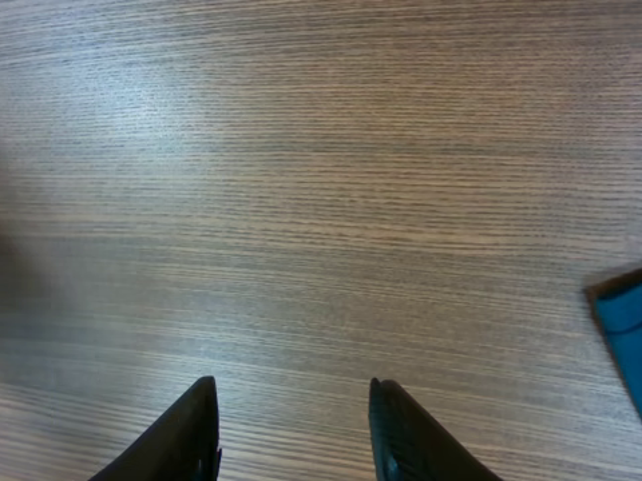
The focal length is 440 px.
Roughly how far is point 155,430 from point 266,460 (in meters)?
0.251

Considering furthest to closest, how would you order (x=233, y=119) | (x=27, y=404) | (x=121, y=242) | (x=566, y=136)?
(x=27, y=404), (x=121, y=242), (x=233, y=119), (x=566, y=136)

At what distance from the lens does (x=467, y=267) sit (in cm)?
23.2

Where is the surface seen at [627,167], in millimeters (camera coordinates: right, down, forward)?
(143, -34, 207)

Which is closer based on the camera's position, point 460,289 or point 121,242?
point 460,289

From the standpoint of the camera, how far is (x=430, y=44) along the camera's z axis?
0.679 ft

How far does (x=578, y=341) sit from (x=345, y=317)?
0.123m

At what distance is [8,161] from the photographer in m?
0.263

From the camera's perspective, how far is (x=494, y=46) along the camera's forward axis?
7.97 inches

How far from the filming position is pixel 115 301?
27.6 cm

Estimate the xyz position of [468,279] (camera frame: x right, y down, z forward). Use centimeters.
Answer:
(7.8, 2.1, 23.3)

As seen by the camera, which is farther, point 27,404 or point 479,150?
point 27,404

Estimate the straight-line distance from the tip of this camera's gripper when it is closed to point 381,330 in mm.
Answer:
160

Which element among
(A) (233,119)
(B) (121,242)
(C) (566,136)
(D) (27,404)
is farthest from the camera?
(D) (27,404)

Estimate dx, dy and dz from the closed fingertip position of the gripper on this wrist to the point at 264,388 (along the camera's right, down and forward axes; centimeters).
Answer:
(-3.2, 5.9, 17.9)

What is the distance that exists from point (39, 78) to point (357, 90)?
0.610ft

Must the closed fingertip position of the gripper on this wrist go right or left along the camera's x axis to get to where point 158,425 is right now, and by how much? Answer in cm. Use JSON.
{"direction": "left", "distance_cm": 2.2}

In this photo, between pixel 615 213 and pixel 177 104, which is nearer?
pixel 615 213

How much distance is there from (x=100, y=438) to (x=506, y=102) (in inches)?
13.48

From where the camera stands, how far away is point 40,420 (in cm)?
31.6

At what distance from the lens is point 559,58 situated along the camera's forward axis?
20.0 centimetres

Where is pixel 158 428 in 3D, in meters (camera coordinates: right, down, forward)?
(-0.026, 0.030, 0.068)

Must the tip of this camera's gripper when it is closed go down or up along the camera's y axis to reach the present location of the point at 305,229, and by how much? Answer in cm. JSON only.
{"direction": "up", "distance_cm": 4.1}

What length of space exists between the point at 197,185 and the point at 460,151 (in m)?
0.143

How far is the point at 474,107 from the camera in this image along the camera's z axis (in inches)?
8.30

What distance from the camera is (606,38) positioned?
195 millimetres

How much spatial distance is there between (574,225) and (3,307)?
0.361m
